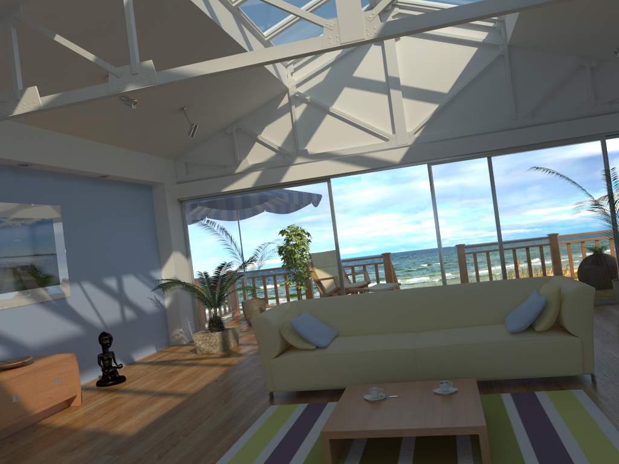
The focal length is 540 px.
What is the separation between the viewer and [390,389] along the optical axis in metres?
3.25

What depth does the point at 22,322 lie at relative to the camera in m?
4.83

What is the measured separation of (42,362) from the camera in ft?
14.4

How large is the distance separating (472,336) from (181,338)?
456cm

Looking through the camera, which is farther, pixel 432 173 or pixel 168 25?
pixel 432 173

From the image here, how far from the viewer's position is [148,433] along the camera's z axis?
366 cm

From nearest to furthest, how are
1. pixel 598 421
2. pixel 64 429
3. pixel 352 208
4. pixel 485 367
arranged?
1. pixel 598 421
2. pixel 485 367
3. pixel 64 429
4. pixel 352 208

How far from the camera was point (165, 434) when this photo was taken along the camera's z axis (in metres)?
3.59

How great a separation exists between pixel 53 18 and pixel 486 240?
5.17m

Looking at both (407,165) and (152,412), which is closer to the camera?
(152,412)

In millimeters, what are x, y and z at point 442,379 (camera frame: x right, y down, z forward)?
(922, 1023, 3727)

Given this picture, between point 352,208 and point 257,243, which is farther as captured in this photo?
point 352,208

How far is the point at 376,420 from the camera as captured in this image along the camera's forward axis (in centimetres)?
274

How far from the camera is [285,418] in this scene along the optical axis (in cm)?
357

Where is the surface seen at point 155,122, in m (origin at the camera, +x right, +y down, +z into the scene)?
(-1.78, -1.26, 6.20)

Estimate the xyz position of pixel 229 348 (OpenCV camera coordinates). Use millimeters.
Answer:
(-958, 1391, 6410)

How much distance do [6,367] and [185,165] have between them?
4.04m

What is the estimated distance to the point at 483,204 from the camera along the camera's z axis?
21.8 feet

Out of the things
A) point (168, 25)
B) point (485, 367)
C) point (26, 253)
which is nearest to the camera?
point (485, 367)

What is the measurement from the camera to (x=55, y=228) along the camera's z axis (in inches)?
212

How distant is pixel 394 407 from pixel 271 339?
1.38 meters

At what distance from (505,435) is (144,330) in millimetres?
4961

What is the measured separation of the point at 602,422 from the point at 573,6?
4.02m
